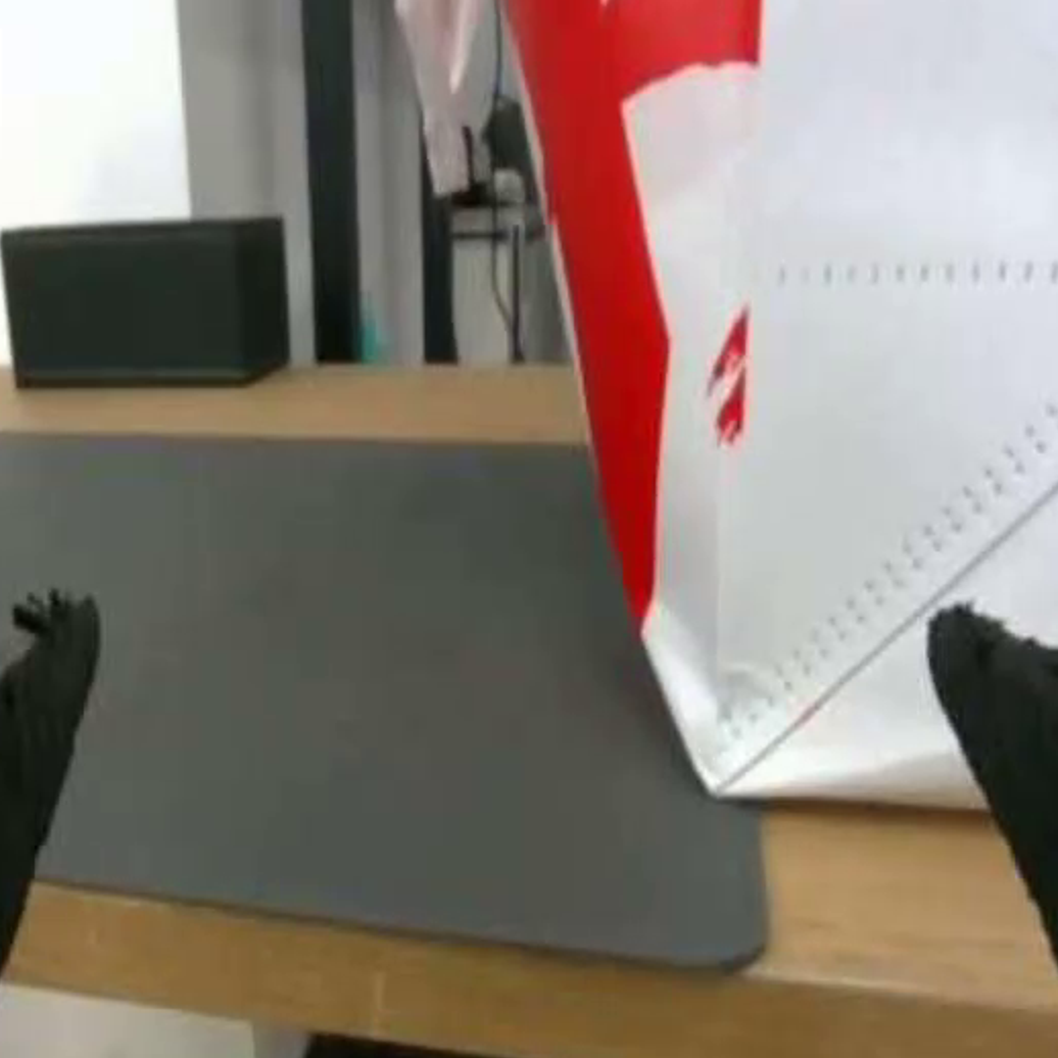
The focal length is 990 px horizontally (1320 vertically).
Q1. Guess how far the takeout bag is from the lens. (Unit: millimetres) Leave out the unit.
A1. 210

Q2. Measure the black box for me, longest side. (Unit: millimetres) Leave out the unit.
A2. 224

Q3. If I drew a straight line from the takeout bag located at <981, 221> to the black box located at <164, 299>, how long would it be (millimetres)? Leave out the unit.
A3. 666

